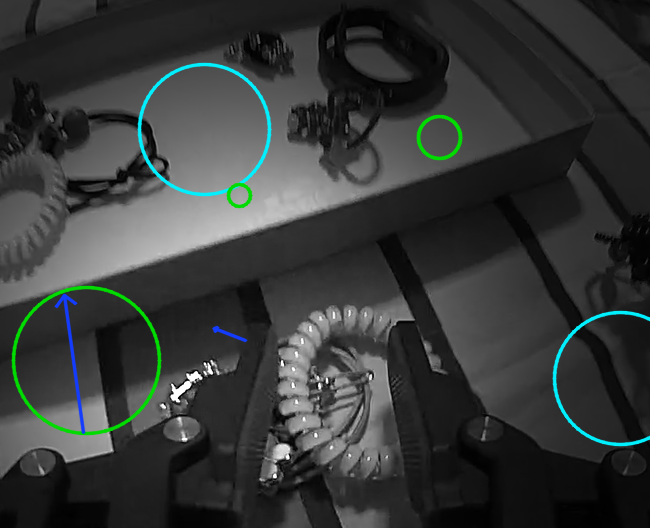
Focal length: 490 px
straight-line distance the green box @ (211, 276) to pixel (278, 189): 5.0 centimeters
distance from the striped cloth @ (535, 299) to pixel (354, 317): 6.7 centimeters
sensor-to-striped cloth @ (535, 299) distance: 16.2 centimeters
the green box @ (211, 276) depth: 14.7 centimeters
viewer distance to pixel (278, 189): 18.1 centimeters
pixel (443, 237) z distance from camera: 17.4 centimeters
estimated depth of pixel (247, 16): 22.9 centimeters
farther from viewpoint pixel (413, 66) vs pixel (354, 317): Pixel (413, 66)
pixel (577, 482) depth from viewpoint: 6.8 centimeters
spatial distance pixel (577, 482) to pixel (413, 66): 20.5 centimeters
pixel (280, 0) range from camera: 22.9 centimeters
